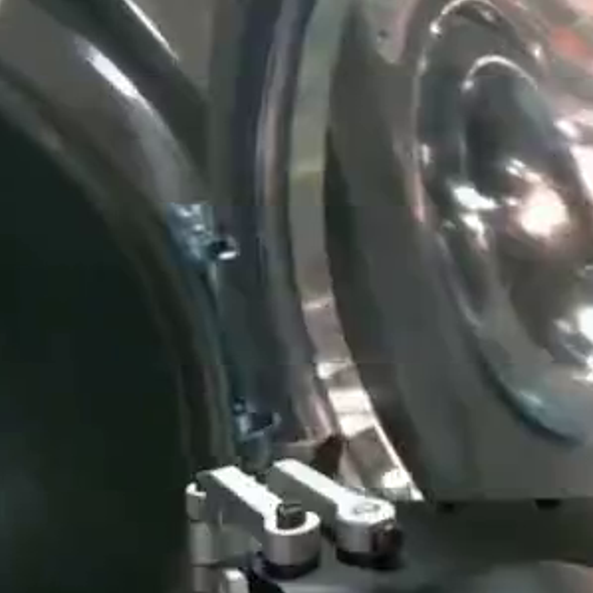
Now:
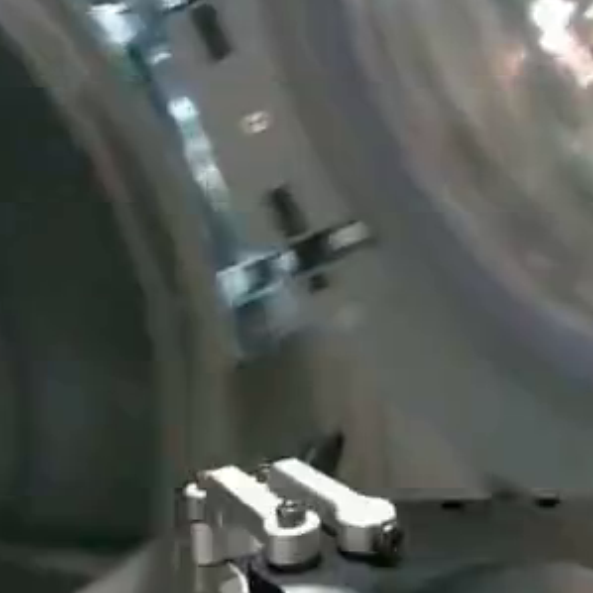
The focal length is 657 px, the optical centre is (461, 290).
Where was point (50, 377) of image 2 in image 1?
[5, 473]
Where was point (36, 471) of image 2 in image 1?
out of view
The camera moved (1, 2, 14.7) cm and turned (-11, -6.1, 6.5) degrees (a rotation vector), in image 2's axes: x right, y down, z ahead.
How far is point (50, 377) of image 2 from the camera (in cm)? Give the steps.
Match in image 1: (5, 473)
Lens distortion: too large to triangulate
Depth by eye ≈ 68.9 cm
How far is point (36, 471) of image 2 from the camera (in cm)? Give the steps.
Match in image 1: out of view, so can't triangulate
Depth by eye ≈ 69.7 cm
